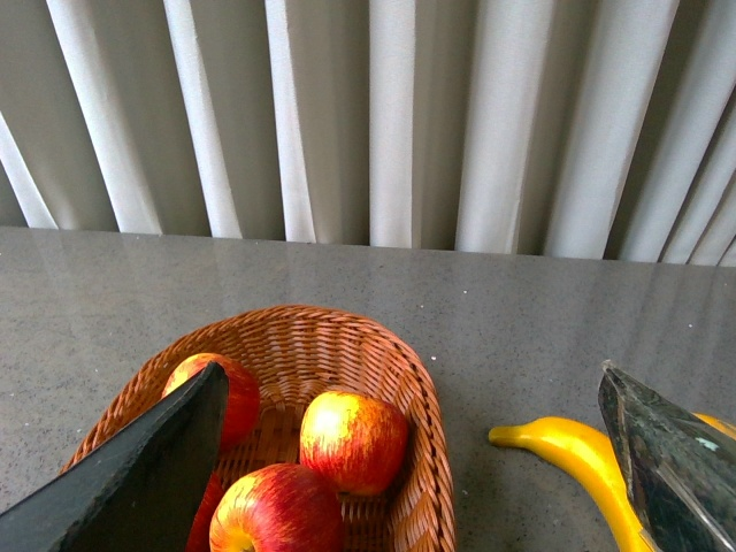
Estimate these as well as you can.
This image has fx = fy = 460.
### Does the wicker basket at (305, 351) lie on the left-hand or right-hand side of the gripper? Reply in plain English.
With respect to the fingers, the wicker basket is located on the left.

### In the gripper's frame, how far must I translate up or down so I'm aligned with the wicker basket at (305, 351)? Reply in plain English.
The up/down move of the end effector in its own frame that lines it up with the wicker basket at (305, 351) is 20 centimetres down.

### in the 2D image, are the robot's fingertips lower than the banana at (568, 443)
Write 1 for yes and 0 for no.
0.

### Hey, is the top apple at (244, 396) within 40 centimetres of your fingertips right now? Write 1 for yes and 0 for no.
1

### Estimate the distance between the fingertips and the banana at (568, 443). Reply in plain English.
Measured from the fingertips, the banana at (568, 443) is 31 centimetres away.

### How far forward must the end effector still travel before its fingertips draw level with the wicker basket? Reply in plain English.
Measured along the approach axis, the fingertips are short of the wicker basket by 26 centimetres.

